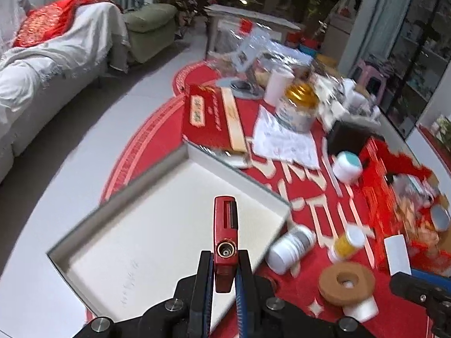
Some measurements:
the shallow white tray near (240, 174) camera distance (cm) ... 37.5
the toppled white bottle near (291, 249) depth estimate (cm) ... 30.2
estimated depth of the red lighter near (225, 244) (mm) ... 96
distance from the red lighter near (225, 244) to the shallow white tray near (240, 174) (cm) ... 28.6
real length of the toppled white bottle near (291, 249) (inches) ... 3.1
